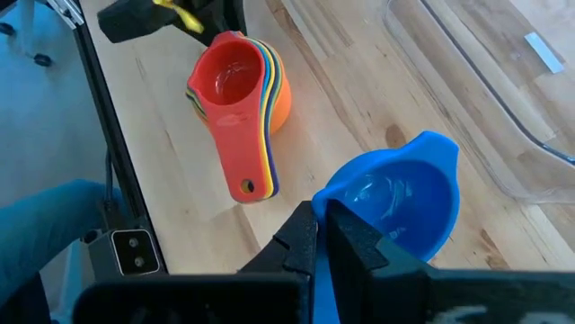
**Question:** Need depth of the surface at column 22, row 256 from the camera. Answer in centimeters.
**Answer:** I'd estimate 63.1 centimeters.

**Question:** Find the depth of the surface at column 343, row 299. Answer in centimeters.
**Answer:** I'd say 7.7 centimeters.

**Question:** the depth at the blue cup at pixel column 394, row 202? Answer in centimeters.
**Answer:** Around 12.5 centimeters.

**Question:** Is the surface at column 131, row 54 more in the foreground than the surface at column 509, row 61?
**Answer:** No.

